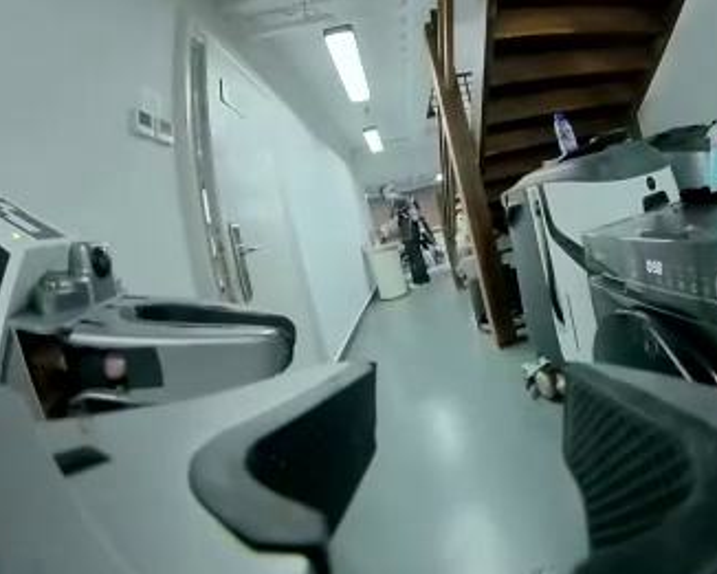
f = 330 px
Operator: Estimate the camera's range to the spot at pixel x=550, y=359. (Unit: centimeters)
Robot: 130.7
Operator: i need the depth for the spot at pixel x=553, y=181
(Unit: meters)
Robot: 0.978
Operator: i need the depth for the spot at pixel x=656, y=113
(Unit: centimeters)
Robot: 134.2
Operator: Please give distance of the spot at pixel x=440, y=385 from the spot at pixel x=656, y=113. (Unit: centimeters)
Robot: 226.0
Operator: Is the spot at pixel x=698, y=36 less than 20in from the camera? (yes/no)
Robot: No.
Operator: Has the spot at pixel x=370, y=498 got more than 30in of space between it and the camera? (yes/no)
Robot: Yes.
